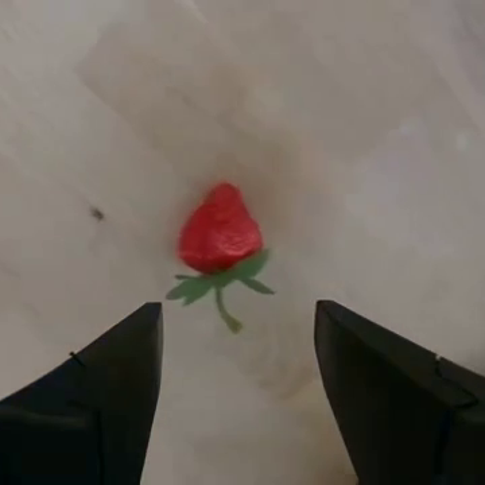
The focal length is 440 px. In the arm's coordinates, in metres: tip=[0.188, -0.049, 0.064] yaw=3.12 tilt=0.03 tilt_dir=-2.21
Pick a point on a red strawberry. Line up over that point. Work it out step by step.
Red strawberry: pixel (218, 232)
Where the gripper would land: (223, 247)
Gap right in the picture ≈ -0.002 m
Gap up in the picture ≈ 0.004 m
Picture right, in the arm's axes = (cos(yaw), sin(yaw)) = (cos(3.12), sin(3.12)) = (-1.000, 0.022)
Picture up, in the arm's axes = (-sin(yaw), cos(yaw)) = (-0.022, -1.000)
Move = gap right × picture right + gap up × picture up = -0.002 × (-1.000, 0.022) + 0.004 × (-0.022, -1.000) = (0.002, -0.004) m
Goal = tip + move = (0.188, -0.049) + (0.002, -0.004) = (0.190, -0.053) m
Distance to move = √(0.002² + (-0.004)²) = 0.004 m
Lined up already (within 0.02 m)? 0.004 < 0.02, so yes
